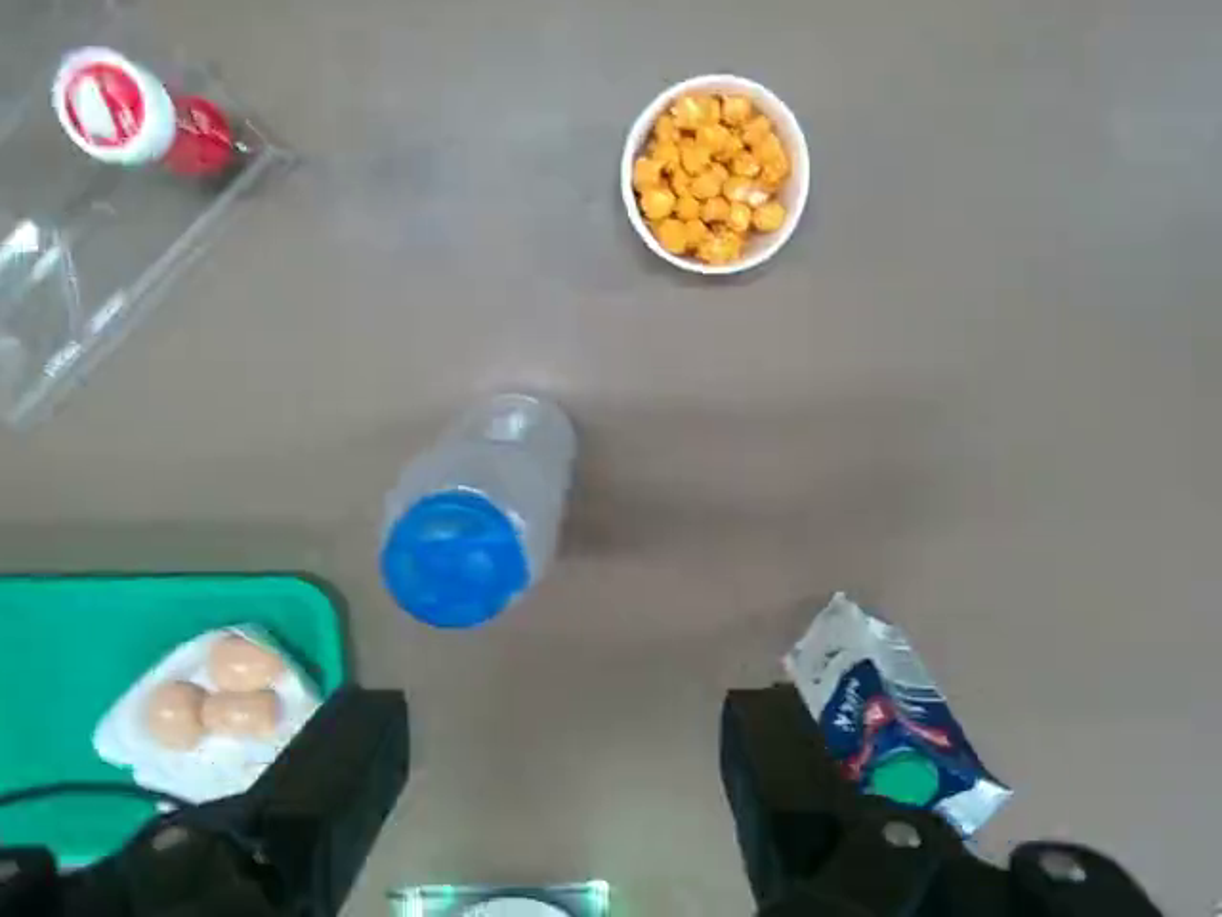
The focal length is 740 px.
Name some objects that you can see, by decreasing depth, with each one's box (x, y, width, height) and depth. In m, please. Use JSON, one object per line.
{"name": "white egg holder", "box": [94, 625, 227, 177], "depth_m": 0.608}
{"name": "green tray", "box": [0, 575, 346, 290], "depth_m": 0.600}
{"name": "brown egg", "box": [202, 690, 79, 49], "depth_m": 0.595}
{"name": "brown egg", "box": [143, 680, 65, 71], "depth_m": 0.590}
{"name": "brown egg", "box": [208, 634, 78, 58], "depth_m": 0.583}
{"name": "clear plastic container", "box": [0, 0, 292, 426], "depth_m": 0.524}
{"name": "brown egg", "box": [726, 203, 26, 30], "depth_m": 0.472}
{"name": "brown egg", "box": [752, 201, 35, 32], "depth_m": 0.470}
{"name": "brown egg", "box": [701, 197, 28, 27], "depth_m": 0.469}
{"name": "brown egg", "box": [655, 218, 32, 36], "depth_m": 0.468}
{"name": "brown egg", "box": [674, 195, 27, 27], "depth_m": 0.466}
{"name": "brown egg", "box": [689, 168, 35, 33], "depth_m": 0.463}
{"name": "brown egg", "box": [640, 187, 36, 33], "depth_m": 0.461}
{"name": "brown egg", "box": [632, 157, 31, 34], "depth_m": 0.459}
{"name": "brown egg", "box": [722, 96, 30, 30], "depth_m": 0.455}
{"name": "blue and white snack bag", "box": [783, 594, 229, 243], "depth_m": 0.445}
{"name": "red and white bottle", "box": [52, 48, 187, 128], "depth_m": 0.399}
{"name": "clear plastic container", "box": [380, 394, 197, 233], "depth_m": 0.327}

